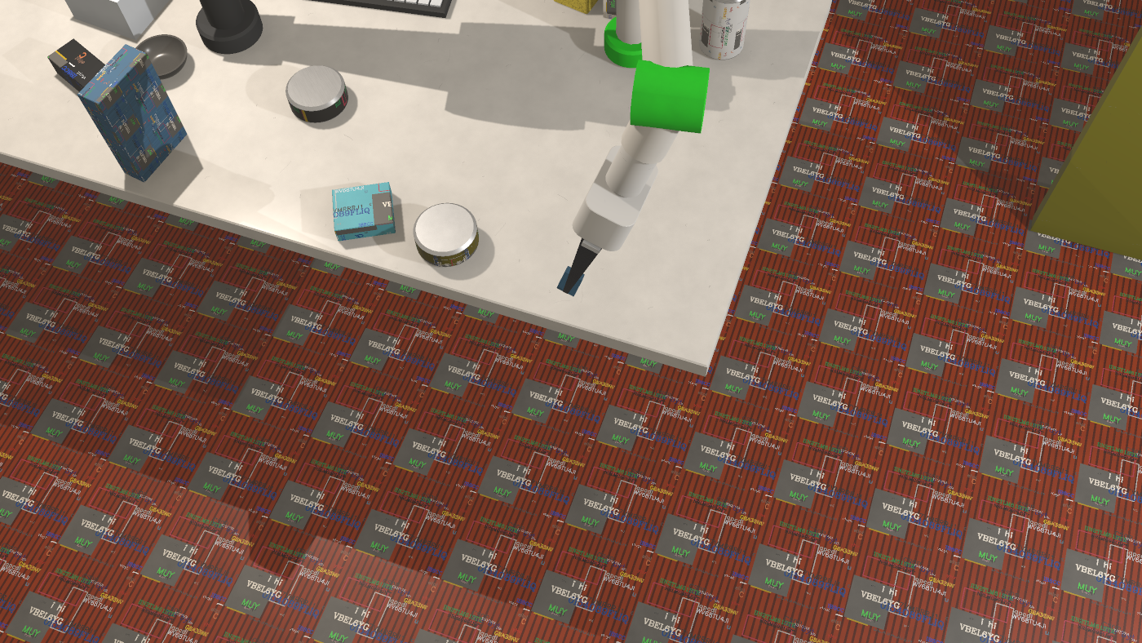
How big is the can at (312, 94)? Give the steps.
Physical size ~ 8.3 cm
Edges: (289, 103), (344, 84)
Size in pixels = sqrt((344 - 289)**2 + (103 - 84)**2) = 58 px
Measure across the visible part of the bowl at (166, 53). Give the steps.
Physical size ~ 6.6 cm
Edges: (153, 36), (179, 70)
Size in pixels = sqrt((179 - 153)**2 + (70 - 36)**2) = 43 px
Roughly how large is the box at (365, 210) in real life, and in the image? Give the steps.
Physical size ~ 8.0 cm
Edges: (334, 215), (393, 207)
Size in pixels = sqrt((393 - 334)**2 + (215 - 207)**2) = 60 px
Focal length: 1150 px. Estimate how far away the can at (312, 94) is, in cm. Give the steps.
Depth = focal length * physical size / size in pixels = 1150 * 8.3 / 58 = 164.6 cm
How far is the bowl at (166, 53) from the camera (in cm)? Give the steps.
Depth = focal length * physical size / size in pixels = 1150 * 6.6 / 43 = 176.5 cm
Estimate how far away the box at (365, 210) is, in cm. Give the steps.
Depth = focal length * physical size / size in pixels = 1150 * 8.0 / 60 = 153.3 cm
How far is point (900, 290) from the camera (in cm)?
219.9
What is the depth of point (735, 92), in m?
1.664
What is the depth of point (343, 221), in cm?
153.9
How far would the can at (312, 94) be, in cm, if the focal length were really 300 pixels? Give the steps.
Depth = focal length * physical size / size in pixels = 300 * 8.3 / 58 = 42.9 cm
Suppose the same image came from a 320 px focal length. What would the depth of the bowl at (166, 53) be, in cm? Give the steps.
Depth = focal length * physical size / size in pixels = 320 * 6.6 / 43 = 49.1 cm
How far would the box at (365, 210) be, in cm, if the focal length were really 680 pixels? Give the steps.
Depth = focal length * physical size / size in pixels = 680 * 8.0 / 60 = 90.7 cm
